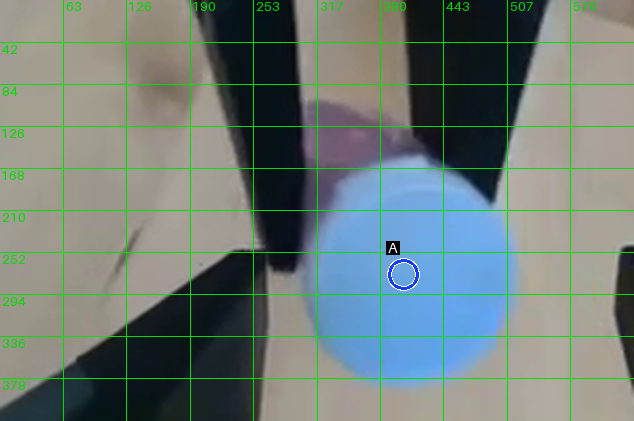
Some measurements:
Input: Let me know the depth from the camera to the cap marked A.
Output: Approx. 4.0 in
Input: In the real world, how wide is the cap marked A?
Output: Approx. 1.0 in
